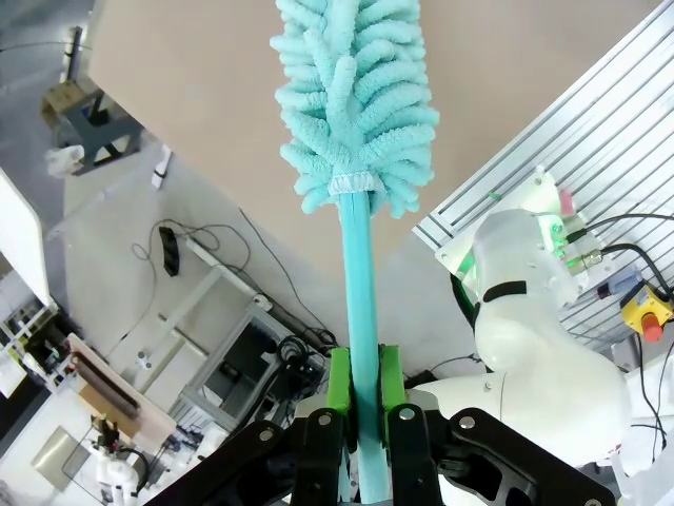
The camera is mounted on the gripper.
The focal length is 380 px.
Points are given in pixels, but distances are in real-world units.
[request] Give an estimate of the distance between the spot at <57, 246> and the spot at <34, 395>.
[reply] 3.32 meters
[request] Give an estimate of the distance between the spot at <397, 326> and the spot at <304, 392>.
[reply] 0.60 meters
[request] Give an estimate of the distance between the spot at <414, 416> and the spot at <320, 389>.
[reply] 1.93 meters
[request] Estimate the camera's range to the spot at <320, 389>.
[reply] 1.92 meters
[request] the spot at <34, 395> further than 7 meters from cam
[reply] No
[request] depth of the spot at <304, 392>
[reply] 1.92 meters
